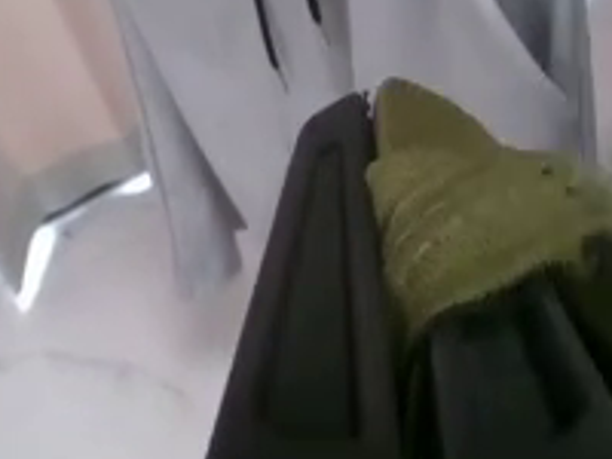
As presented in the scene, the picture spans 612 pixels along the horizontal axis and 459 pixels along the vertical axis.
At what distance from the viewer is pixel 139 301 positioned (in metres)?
1.399

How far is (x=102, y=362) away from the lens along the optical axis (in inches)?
53.18

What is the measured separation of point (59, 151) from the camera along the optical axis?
1447 mm

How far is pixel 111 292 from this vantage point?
142.0 cm

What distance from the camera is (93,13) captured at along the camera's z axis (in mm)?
1307

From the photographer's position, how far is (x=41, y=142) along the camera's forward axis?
1.424m

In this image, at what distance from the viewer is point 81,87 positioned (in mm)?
1387
